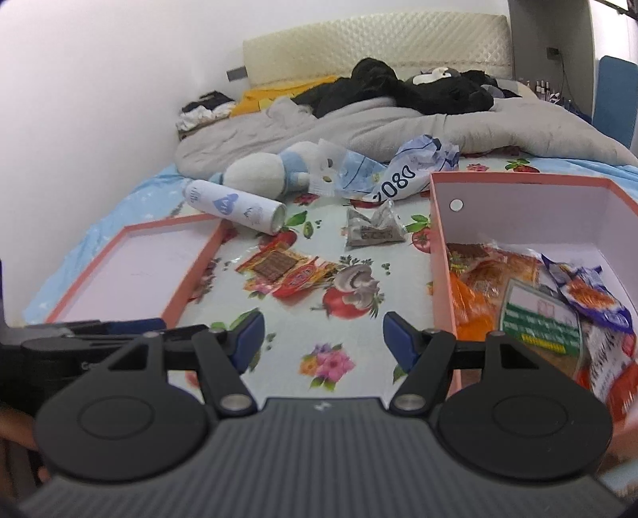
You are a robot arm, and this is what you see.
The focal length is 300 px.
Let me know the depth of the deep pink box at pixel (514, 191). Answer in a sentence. The distance between the lens and the deep pink box at pixel (514, 191) is 13.1 inches.
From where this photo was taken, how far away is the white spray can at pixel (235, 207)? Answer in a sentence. In this image, the depth of the white spray can at pixel (235, 207) is roughly 19.4 inches.
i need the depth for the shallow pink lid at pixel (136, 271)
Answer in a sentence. The camera's distance to the shallow pink lid at pixel (136, 271) comes out to 19.5 inches.
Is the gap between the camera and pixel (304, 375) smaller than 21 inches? Yes.
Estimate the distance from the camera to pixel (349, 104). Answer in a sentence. The range from the camera to pixel (349, 104) is 31.7 inches.
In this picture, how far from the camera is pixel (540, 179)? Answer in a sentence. The range from the camera to pixel (540, 179) is 12.3 inches.
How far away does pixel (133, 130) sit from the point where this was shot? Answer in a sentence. The camera's distance to pixel (133, 130) comes out to 54.1 inches.
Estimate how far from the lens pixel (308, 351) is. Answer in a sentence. The distance between the lens and pixel (308, 351) is 12.1 inches.
